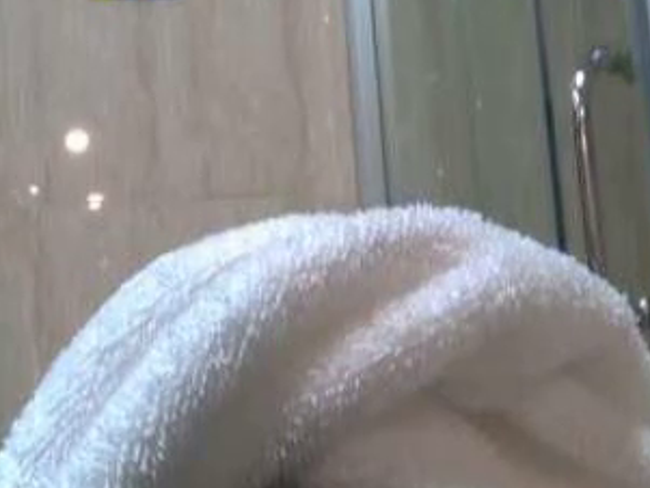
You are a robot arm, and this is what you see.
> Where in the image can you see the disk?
not visible
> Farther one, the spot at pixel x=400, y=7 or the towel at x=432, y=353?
spot at pixel x=400, y=7
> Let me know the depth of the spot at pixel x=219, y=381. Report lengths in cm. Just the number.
12.7
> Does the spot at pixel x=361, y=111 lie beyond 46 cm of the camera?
yes
